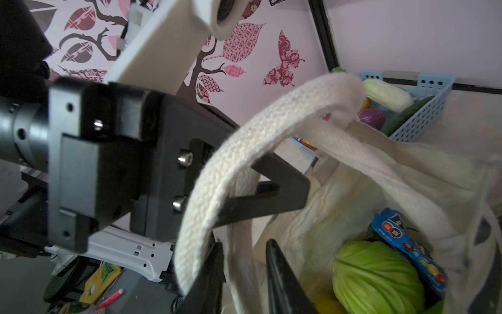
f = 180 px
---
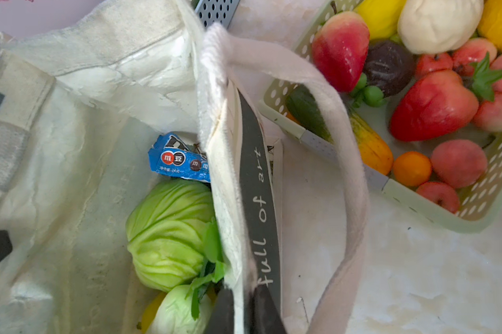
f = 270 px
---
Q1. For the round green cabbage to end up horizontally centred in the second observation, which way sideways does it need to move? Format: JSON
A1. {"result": "right"}

